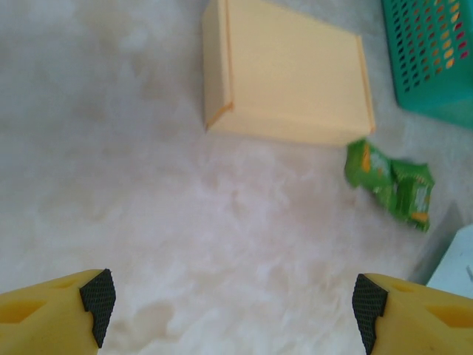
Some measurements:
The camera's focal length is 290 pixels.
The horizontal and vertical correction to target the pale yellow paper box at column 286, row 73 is 0.041 metres to the right and 0.047 metres up.
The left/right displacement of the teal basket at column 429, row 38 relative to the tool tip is 0.216 metres to the right.
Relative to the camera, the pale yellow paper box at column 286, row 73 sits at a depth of 0.229 metres.
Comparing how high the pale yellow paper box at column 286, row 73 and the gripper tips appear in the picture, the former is higher.
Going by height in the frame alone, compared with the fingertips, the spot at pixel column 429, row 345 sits lower.
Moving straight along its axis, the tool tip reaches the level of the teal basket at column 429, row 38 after 0.286 metres.
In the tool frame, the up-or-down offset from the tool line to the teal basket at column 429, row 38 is 0.073 metres up.
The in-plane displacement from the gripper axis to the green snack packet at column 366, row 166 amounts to 0.131 metres to the right and 0.041 metres down.
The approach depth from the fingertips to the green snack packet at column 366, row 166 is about 0.193 metres.
